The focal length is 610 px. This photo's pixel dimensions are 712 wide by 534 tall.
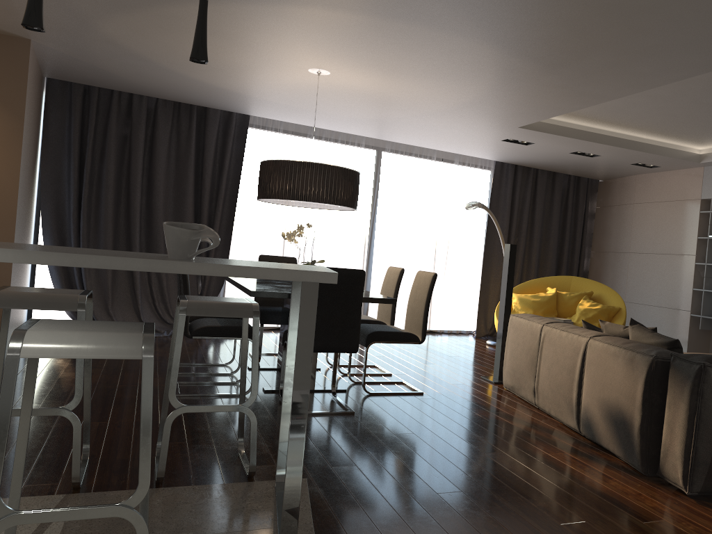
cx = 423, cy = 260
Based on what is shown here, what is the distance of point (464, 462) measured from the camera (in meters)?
3.30

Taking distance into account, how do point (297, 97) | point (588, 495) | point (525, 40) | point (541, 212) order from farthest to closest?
point (541, 212) > point (297, 97) > point (525, 40) > point (588, 495)

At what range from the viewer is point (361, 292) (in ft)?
13.3

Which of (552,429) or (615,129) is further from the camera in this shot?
(615,129)

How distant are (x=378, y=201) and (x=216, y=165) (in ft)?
7.06

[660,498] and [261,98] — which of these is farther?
[261,98]

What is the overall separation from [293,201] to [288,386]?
6.82 feet

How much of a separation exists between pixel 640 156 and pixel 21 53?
6263mm

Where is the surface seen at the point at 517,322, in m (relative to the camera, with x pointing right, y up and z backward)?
(0.79, -0.51, -5.11)

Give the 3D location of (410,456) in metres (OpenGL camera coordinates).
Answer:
(-0.07, -1.06, -3.32)

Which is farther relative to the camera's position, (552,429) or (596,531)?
(552,429)

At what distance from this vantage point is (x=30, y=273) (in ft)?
20.8

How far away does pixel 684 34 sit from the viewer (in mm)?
3539

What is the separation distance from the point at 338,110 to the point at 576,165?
3.62 metres

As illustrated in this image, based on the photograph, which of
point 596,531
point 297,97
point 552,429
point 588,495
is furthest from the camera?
point 297,97

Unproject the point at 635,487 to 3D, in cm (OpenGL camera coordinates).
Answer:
(109, -116, -315)

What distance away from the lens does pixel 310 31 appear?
4041 mm

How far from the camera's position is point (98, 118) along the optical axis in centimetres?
644

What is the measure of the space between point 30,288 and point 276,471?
132 cm

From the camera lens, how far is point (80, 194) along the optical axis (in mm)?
6442

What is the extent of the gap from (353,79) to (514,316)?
2.41 m

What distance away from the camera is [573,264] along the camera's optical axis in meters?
9.49

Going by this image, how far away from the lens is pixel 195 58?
1970mm
